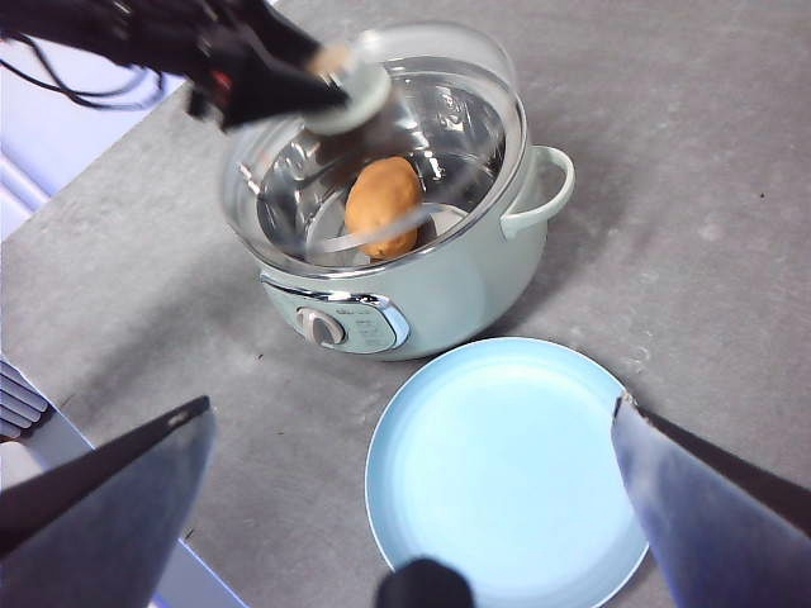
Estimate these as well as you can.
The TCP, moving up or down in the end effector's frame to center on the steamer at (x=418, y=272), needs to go 0.05 meters down.
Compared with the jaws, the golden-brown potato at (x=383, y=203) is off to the left.
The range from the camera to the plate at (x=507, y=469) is 0.41 meters.
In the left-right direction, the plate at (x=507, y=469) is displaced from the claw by 0.07 meters to the right.
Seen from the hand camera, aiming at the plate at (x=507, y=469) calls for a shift down.
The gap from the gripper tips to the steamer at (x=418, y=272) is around 0.25 meters.
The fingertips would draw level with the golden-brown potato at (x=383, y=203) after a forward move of 0.34 meters.
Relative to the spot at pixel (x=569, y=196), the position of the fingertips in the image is lower.
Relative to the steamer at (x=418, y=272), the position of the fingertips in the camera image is lower.
